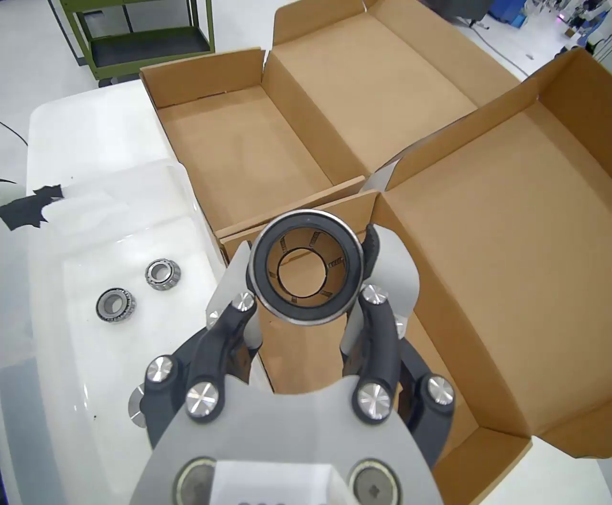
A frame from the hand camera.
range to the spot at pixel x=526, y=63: 229.4 cm
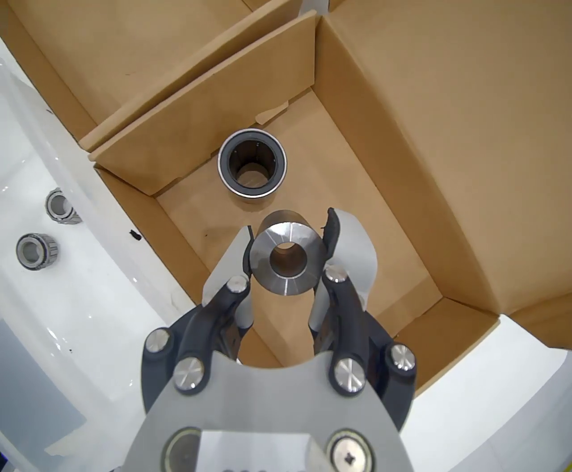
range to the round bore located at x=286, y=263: 11.7 cm
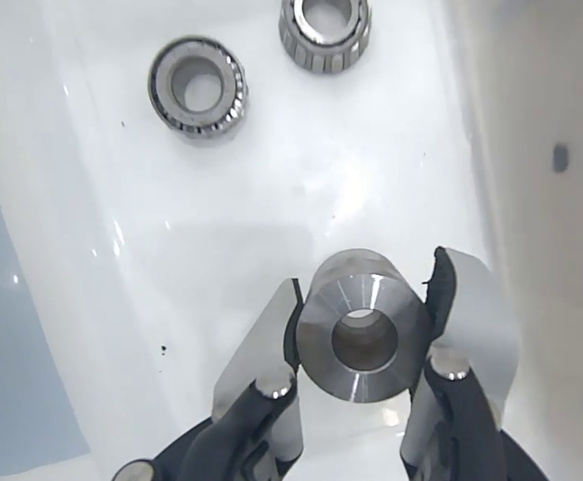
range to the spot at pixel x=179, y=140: 17.8 cm
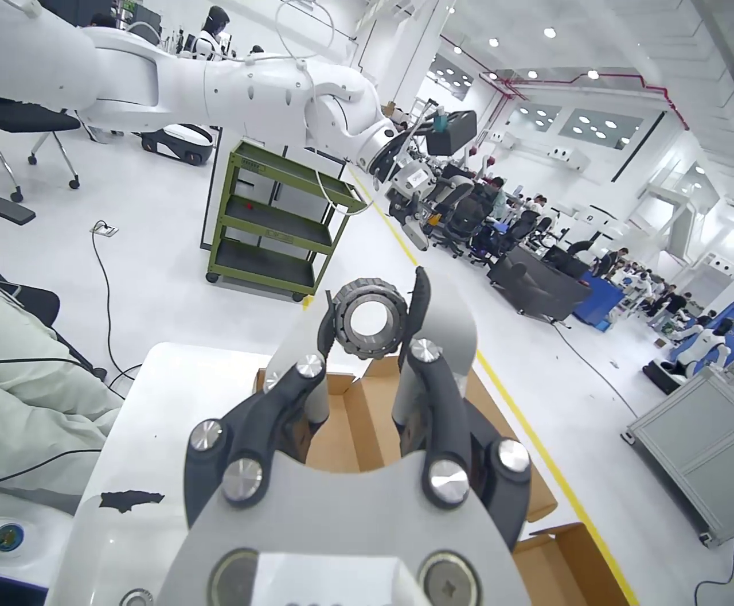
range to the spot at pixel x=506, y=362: 223.6 cm
